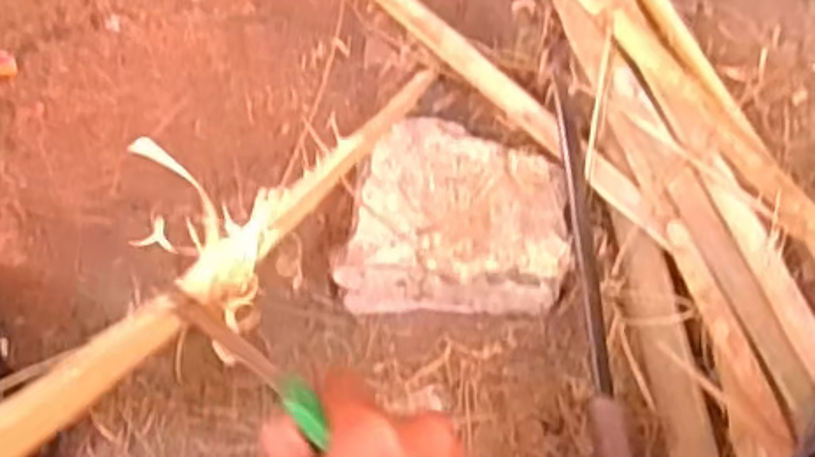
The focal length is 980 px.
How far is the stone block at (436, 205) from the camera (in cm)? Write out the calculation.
Edges: (334, 258), (571, 258)
Physical span ≈ 21.3 cm
Span in the image = 571 - 334 = 237 px
Distance = focal length * physical span / span in the image = 980 * 21.3 / 237 = 88.1 cm
